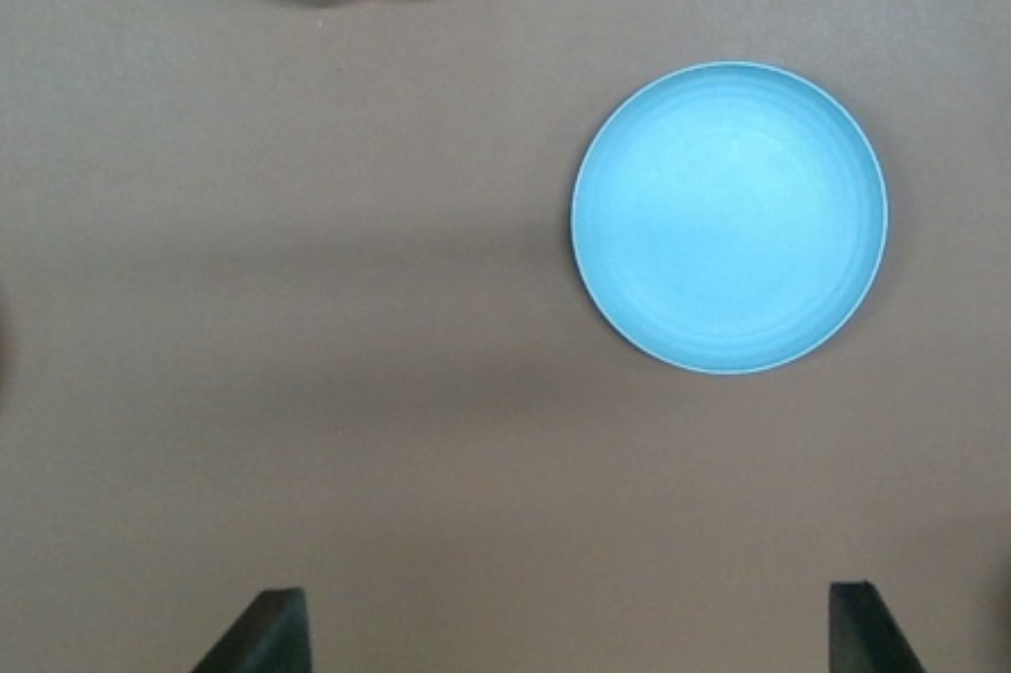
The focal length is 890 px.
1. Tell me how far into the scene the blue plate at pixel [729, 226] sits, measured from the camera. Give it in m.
0.583
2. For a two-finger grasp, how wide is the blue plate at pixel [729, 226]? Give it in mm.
202
